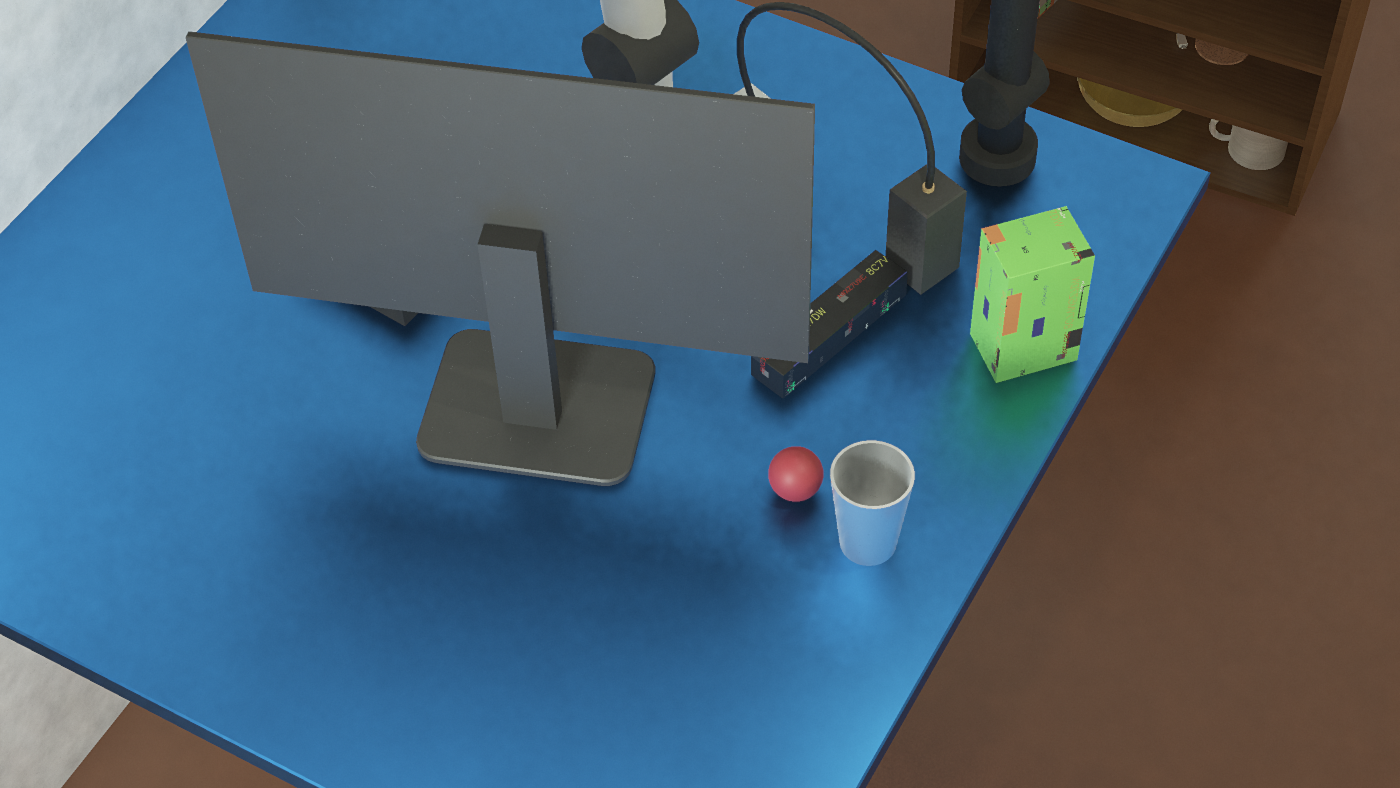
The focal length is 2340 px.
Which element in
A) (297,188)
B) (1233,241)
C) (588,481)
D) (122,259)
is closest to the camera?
(297,188)

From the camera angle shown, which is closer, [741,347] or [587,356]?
[741,347]

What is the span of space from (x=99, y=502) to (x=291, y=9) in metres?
0.71

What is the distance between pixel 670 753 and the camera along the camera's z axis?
6.989 ft

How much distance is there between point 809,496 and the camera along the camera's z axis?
227.7cm

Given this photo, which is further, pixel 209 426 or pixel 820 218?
pixel 820 218

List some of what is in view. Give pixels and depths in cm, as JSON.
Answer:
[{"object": "box", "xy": [1031, 293], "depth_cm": 228.4}]

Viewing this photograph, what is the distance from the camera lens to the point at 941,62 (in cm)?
391.7

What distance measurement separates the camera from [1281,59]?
11.376 feet

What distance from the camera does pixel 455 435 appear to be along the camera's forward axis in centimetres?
234.5

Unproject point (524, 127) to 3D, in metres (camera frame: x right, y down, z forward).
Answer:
(-0.153, -0.233, 2.045)

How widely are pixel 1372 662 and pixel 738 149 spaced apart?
1575mm

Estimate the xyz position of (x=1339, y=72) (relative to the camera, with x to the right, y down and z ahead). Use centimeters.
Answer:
(96.9, -48.7, 355.1)

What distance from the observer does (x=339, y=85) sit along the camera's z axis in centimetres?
204.6

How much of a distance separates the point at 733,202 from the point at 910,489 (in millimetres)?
321

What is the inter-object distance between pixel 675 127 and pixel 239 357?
0.65m

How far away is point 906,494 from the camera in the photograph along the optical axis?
2.16 m

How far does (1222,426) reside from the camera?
11.284ft
